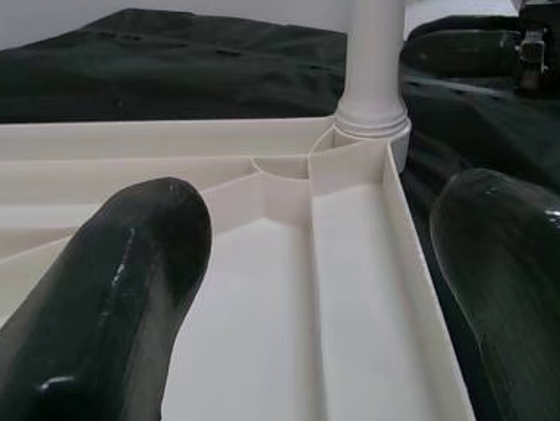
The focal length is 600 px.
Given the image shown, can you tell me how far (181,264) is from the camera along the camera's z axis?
8.6 centimetres

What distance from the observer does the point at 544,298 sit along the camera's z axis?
0.231 feet

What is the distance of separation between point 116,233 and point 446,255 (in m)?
0.055

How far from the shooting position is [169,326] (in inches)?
3.20

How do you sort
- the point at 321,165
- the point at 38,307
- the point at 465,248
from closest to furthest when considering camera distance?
the point at 38,307 → the point at 465,248 → the point at 321,165

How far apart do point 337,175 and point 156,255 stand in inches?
10.38

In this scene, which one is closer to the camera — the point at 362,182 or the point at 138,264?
the point at 138,264

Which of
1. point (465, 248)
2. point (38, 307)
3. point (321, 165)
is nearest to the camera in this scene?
point (38, 307)

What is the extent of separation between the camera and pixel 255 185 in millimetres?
326

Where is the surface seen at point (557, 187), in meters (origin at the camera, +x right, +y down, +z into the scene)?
(0.178, -0.015, 0.387)

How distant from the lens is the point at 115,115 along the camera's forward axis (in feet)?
1.442

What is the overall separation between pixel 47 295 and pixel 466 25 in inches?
13.28

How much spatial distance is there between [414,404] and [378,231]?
111 millimetres

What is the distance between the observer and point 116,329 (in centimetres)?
6.2

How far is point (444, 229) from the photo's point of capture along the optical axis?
0.102 meters

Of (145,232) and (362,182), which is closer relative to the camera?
(145,232)

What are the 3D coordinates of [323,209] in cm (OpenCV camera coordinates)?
(2.2, -0.1, 31.1)

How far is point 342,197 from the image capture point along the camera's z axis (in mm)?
322

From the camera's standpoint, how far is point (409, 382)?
0.661ft

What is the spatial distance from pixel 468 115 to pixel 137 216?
1.305 ft

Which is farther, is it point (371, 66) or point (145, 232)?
point (371, 66)

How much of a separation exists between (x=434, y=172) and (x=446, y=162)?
2.1 centimetres

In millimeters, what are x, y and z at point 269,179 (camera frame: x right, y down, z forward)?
(-6, -17, 330)
